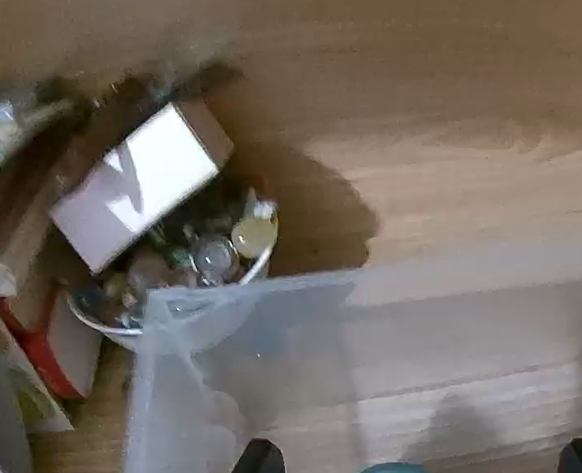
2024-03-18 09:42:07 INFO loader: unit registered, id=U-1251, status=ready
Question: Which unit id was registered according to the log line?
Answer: The registered unit id is U-1251.

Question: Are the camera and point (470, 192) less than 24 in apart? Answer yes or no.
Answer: yes

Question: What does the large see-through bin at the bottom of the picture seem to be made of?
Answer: Translucent plastic

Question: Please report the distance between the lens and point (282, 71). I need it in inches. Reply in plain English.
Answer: I'd estimate 9.7 in.

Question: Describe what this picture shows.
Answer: A cloudy clear bin sits on a wood-grain surface, next to a white-rimmed bowl of small shiny round items with a pale box resting on it, and more clutter at the left edge.

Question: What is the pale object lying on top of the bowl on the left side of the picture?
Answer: It looks like a small white box.

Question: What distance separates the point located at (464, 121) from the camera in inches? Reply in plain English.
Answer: It's 10.5 in away.

